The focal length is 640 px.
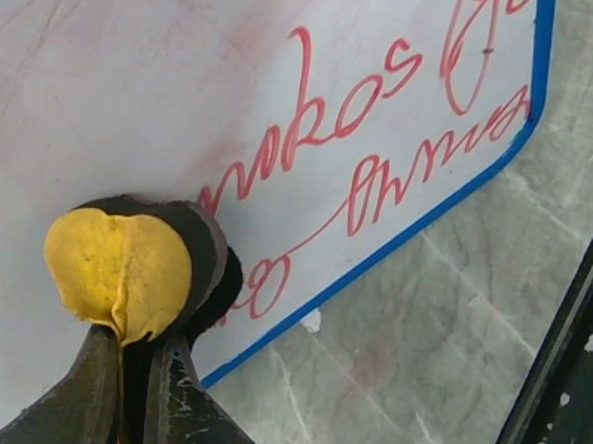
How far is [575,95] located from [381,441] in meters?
0.14

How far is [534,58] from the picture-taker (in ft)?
0.67

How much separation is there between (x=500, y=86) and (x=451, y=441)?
0.372 ft

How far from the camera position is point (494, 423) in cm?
22.3

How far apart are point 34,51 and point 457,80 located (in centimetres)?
12.0

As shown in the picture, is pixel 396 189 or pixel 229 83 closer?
pixel 229 83

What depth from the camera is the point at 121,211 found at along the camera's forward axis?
123 mm

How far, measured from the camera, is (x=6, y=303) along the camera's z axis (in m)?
0.13

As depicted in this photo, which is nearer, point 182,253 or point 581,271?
point 182,253

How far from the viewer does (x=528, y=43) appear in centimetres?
19.8

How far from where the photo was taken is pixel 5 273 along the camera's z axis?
0.13 metres

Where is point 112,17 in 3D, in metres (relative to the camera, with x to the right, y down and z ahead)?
(-0.032, -0.036, 0.111)

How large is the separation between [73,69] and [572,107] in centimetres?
18.5

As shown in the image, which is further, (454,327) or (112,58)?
(454,327)

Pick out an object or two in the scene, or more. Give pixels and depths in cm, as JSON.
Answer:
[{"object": "red handwriting", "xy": [376, 98], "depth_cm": 17.1}]

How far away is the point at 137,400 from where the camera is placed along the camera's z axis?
0.308ft

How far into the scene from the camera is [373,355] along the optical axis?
8.77 inches

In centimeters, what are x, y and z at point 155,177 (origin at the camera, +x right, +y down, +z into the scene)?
(-3.1, -1.0, 14.0)
